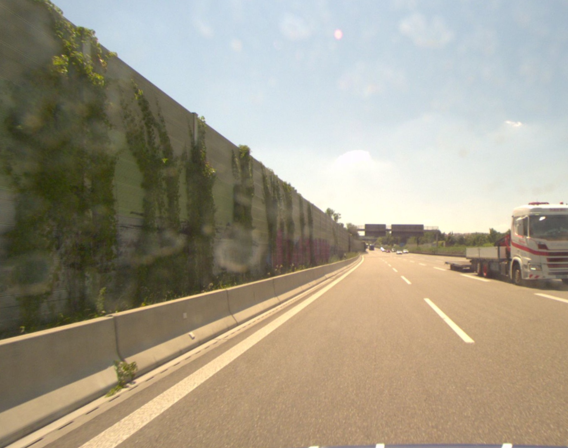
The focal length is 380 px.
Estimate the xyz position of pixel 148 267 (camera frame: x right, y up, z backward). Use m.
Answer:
(-2.78, -1.00, -9.24)

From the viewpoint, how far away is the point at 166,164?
1029 centimetres

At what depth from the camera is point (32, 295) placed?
6.59 m

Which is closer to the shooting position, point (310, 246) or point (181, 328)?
point (181, 328)

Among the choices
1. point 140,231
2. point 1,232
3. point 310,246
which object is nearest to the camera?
point 1,232

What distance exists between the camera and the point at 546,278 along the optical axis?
15.2 m

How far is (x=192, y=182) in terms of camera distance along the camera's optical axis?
11.3 meters

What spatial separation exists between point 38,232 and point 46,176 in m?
0.89

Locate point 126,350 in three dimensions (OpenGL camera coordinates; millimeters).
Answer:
(-1968, -1693, -5535)

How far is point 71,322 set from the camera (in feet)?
24.0

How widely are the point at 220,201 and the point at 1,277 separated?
24.5ft

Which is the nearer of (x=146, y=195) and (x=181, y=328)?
(x=181, y=328)

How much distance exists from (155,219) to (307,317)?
14.0 ft

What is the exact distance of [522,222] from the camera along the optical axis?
49.2 ft

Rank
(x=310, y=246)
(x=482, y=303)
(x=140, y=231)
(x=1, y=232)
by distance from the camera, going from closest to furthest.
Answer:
1. (x=1, y=232)
2. (x=140, y=231)
3. (x=482, y=303)
4. (x=310, y=246)

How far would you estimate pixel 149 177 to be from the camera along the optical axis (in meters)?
9.50

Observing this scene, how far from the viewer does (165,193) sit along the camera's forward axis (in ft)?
33.7

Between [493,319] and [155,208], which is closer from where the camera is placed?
[493,319]

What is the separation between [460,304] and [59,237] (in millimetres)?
9898

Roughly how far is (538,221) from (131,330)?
1630 centimetres

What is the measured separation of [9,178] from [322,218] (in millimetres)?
29343

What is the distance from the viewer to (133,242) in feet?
29.7

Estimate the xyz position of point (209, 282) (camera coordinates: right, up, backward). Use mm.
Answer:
(-2089, -1833, -12370)
